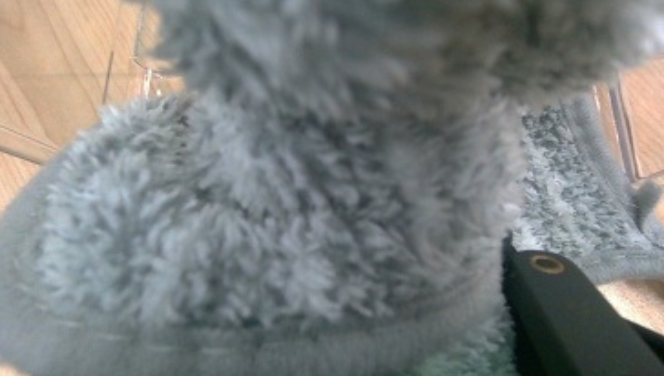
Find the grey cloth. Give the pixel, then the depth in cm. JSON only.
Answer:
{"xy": [265, 212], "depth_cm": 5.9}

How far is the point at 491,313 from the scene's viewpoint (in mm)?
68

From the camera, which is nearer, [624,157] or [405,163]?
[405,163]

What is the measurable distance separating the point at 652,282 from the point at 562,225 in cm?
2.6

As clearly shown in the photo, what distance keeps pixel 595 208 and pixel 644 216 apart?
13 millimetres

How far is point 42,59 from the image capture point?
0.500ft

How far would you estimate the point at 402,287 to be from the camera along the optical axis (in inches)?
2.43

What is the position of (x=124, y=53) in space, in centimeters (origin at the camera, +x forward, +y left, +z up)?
(14.9, 7.8, 5.1)

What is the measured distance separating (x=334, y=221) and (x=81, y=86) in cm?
13.6

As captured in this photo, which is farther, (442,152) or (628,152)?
(628,152)

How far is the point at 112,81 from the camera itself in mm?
147

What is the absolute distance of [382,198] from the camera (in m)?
0.060

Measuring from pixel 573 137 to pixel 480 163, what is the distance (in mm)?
62

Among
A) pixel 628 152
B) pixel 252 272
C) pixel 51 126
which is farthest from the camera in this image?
pixel 51 126

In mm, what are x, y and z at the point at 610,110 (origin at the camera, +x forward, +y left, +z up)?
(128, -93, 26)

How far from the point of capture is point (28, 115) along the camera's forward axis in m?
0.147

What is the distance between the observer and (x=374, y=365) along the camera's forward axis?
61 mm

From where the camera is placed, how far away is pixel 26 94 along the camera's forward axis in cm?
14.9
